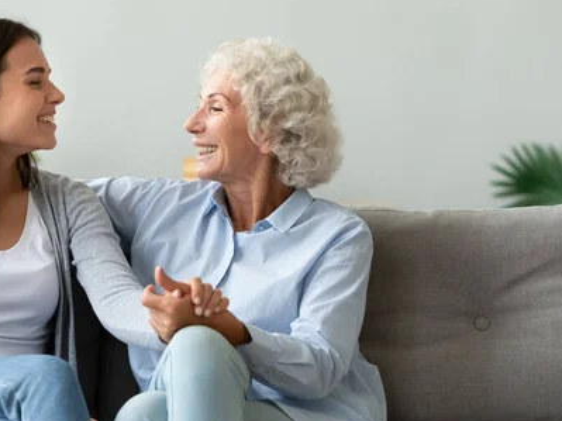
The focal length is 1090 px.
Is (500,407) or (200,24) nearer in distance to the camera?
(500,407)

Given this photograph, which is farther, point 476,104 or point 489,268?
point 476,104

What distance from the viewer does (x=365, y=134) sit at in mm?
5239

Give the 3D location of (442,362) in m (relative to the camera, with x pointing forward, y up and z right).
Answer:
(2.35, -0.32, 0.34)

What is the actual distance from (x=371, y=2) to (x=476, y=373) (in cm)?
316

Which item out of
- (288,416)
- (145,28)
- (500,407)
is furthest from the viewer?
(145,28)

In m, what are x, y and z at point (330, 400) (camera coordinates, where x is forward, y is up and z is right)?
(2.05, -0.36, 0.09)

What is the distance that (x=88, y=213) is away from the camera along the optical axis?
2169mm

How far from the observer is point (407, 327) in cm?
237

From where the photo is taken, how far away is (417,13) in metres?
5.21

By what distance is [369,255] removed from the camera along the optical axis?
2158 millimetres

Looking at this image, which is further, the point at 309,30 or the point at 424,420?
the point at 309,30

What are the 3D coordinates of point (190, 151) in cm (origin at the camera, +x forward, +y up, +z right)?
(516, 28, -43)

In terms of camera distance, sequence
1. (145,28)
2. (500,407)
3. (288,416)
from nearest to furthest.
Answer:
(288,416) < (500,407) < (145,28)

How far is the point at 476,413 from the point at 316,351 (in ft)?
1.83

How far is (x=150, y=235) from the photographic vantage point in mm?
2230

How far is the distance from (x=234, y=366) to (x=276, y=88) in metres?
0.71

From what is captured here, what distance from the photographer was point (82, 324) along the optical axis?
89.5 inches

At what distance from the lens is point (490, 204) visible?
5285 mm

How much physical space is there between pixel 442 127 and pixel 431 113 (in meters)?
0.09

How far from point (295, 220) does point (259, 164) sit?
0.49 feet

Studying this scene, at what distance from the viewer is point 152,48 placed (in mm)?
5160

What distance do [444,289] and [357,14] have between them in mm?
3015
